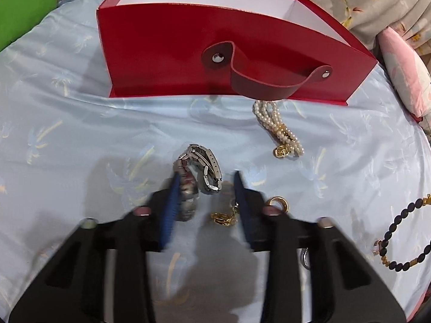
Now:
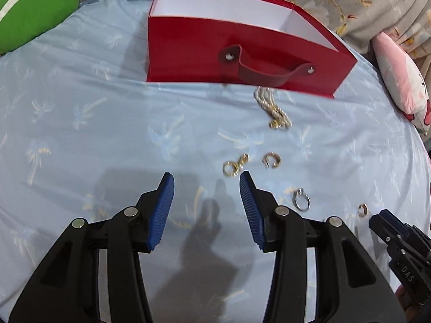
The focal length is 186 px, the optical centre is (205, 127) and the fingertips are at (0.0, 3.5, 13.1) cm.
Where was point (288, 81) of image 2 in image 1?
[298, 90]
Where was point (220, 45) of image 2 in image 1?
[205, 42]
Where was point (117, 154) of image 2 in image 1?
[70, 202]
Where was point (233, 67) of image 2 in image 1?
[224, 73]
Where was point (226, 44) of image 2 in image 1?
[214, 41]
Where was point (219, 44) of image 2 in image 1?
[205, 40]
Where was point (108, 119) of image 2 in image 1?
[61, 151]
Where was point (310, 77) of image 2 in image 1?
[323, 82]
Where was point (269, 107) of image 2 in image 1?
[273, 127]
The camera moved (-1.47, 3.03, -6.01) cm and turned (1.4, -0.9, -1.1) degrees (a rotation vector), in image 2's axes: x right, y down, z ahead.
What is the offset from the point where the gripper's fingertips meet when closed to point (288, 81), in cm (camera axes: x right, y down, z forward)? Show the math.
In image 1: (298, 90)
Lens distortion: significant, but it mostly cancels in the depth
Corrected for the turn = (298, 90) rotated by (-1.4, 0.9, 1.1) degrees = (302, 96)
Shift in y = 96 - 81 = 15 px
Pixels from centre = 96 - 127 = -31 px
Depth = (focal length * move down - pixels from centre * move ahead) / shift = (186 * 3.03 - (-31) * (-6.01)) / 15 = (563.58 - 186.31) / 15 = 377.27 / 15 = 25.2 cm
Right of the camera: about 12.4 cm
Down from the camera: about -6.9 cm
Offset = (right, down, depth) - fingertips = (12.4, -6.9, 25.2) - (0.0, 3.5, 13.1) = (12.4, -10.4, 12.1) cm
Would closing now pinch that exact spot? no
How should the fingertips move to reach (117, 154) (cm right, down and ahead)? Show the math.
In image 1: (70, 202)
Lens distortion: too large to triangulate
Estimated depth: about 16.1 cm
Right of the camera: about -8.3 cm
Down from the camera: about 2.5 cm
Offset = (right, down, depth) - fingertips = (-8.3, 2.5, 16.1) - (0.0, 3.5, 13.1) = (-8.3, -1.0, 3.0) cm
Would closing now pinch that exact spot? no
